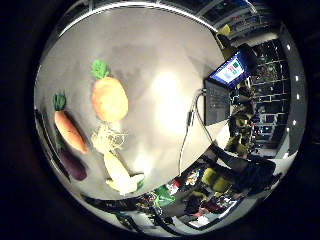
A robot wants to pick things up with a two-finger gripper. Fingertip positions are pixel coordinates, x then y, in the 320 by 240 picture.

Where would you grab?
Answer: [[183, 124], [195, 113]]

